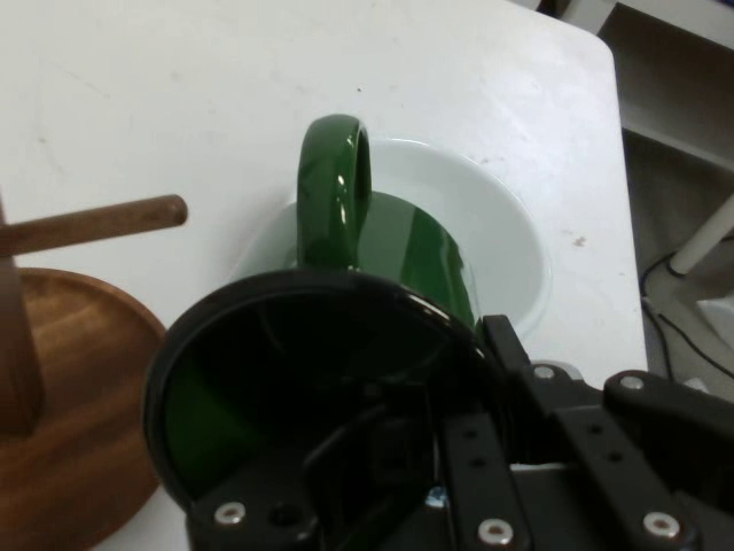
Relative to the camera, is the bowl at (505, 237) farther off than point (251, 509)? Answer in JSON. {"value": true}
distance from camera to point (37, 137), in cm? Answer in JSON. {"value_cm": 41.2}
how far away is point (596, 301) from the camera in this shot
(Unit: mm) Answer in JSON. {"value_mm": 474}
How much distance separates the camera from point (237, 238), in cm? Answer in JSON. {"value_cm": 41.3}
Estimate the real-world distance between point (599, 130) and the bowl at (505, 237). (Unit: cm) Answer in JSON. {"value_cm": 25.2}
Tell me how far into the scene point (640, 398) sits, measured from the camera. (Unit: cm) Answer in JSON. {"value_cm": 13.8}
